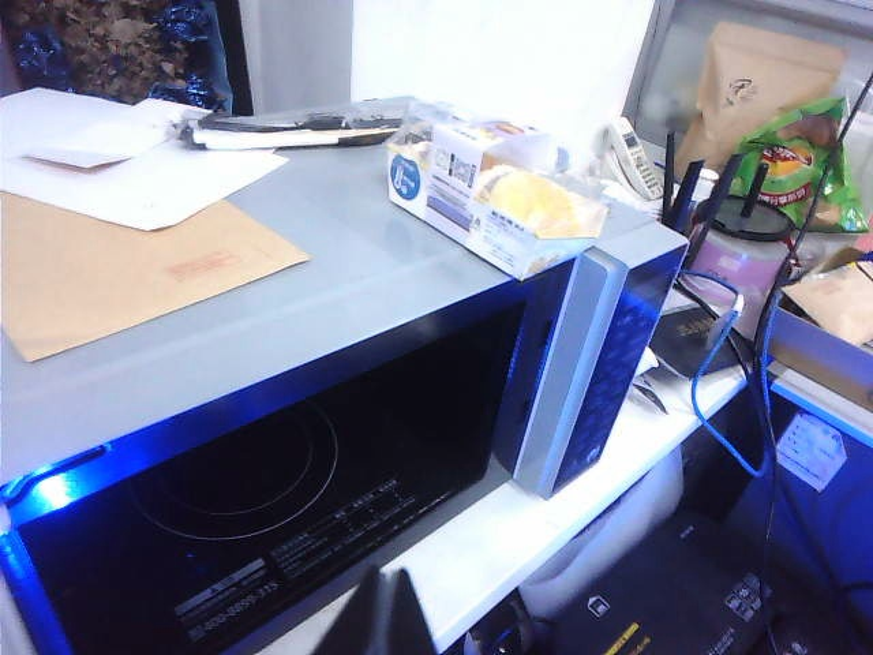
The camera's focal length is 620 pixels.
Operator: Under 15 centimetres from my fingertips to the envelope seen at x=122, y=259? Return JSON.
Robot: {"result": false}
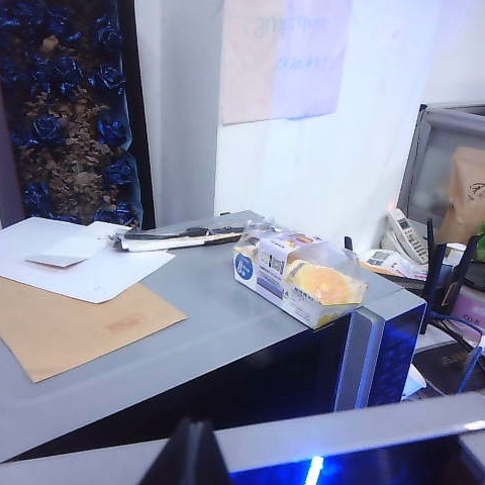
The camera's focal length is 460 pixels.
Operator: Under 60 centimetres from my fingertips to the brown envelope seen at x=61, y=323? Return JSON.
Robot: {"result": true}
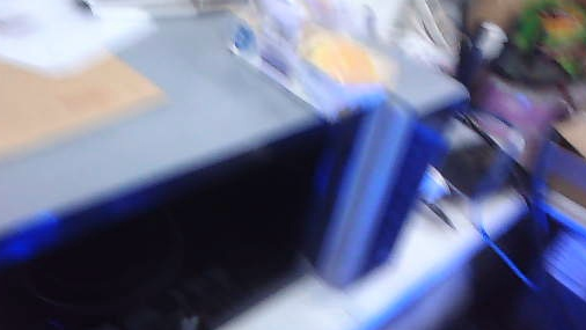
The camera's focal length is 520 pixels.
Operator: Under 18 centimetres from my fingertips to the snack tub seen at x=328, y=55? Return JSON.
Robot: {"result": false}
